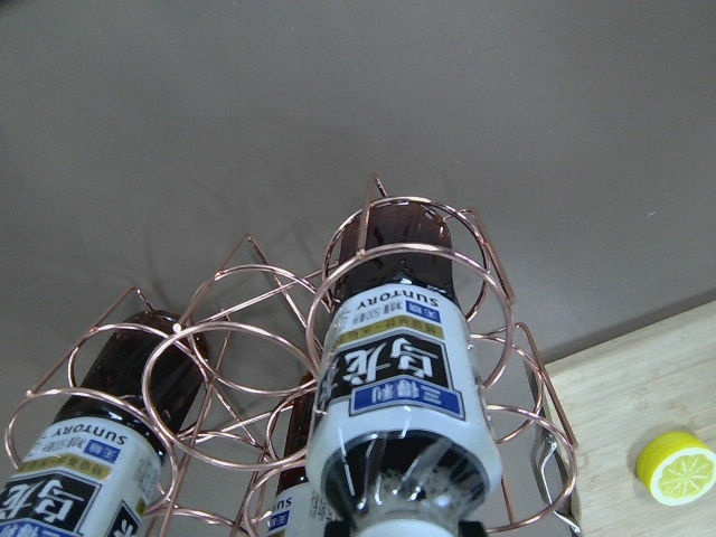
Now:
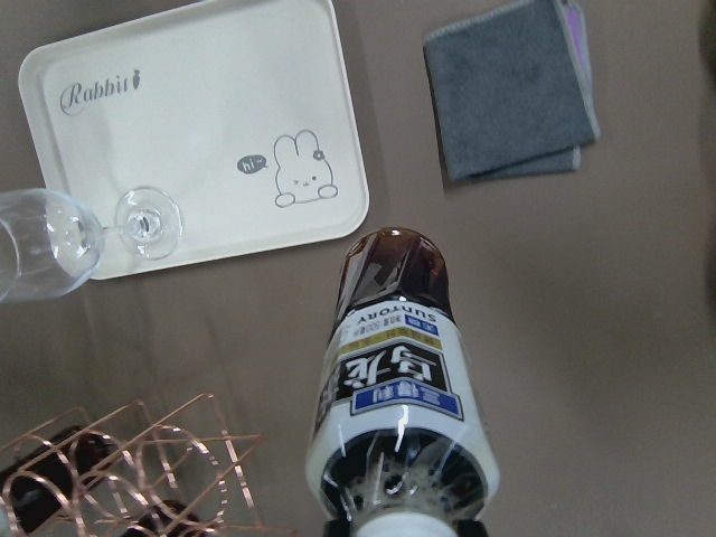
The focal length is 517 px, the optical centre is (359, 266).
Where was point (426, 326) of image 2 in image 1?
moved
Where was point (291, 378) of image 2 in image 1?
[253, 142]
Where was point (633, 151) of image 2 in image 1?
out of view
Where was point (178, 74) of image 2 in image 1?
out of view
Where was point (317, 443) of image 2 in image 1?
moved
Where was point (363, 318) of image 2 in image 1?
moved
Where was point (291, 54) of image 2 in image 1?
out of view
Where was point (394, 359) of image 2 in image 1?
moved
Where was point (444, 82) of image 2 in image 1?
out of view
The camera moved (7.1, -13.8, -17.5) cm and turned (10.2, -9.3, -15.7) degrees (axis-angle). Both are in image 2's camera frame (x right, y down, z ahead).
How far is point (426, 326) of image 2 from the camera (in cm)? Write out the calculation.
Match in image 1: it moved, so can't triangulate
Depth ≈ 19.0 cm
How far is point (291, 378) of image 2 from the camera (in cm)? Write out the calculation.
Match in image 1: (253, 142)
Lens distortion: small
Without the rotation = (253, 142) rotated by (-10.2, 9.3, 15.7) degrees = (363, 225)
Disparity in y = 225 - 378 = -153 px
Pixels from centre = 225 - 266 = -41 px
Depth = (focal length * move down - pixels from centre * move ahead) / disparity = (517 * (-13.8) - (-41) * (-17.5)) / (-153) = (-7134.6 - 717.5) / (-153) = -7852.1 / (-153) = 51.3 cm
